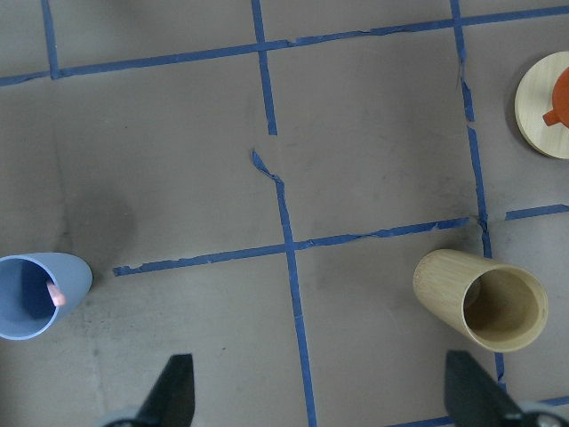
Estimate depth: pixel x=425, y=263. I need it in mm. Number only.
482
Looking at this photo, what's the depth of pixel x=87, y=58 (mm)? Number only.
478
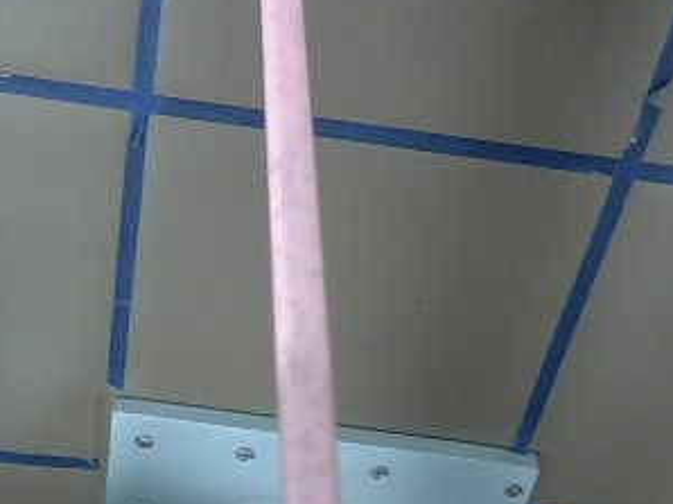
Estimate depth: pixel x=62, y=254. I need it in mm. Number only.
547
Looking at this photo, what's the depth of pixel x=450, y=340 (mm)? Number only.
582
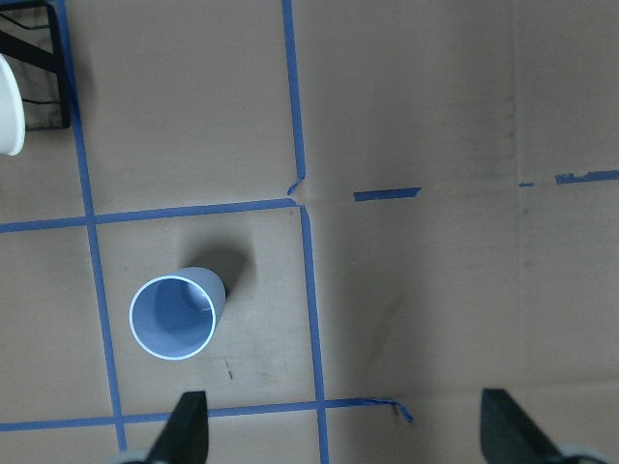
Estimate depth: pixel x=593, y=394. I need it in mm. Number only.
522
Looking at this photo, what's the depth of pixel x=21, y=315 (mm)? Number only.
516
